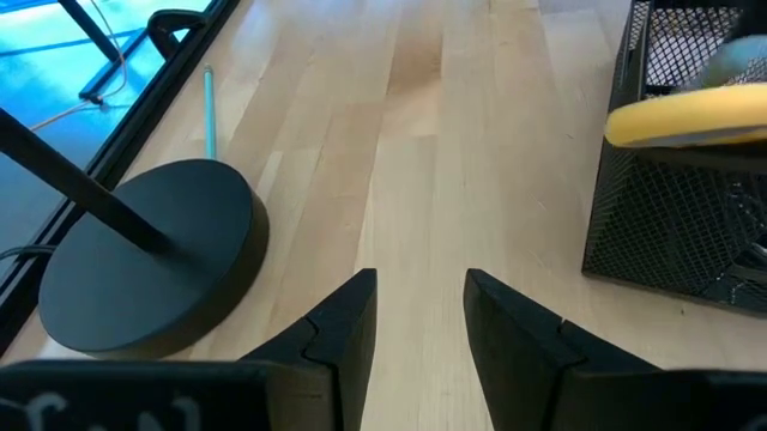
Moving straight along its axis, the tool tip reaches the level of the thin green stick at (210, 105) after 31.0 cm.
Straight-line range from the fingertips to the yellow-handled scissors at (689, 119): 11.6 cm.
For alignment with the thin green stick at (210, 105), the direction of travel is left.
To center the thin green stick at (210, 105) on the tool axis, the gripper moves 19.0 cm to the left and 3.0 cm up.
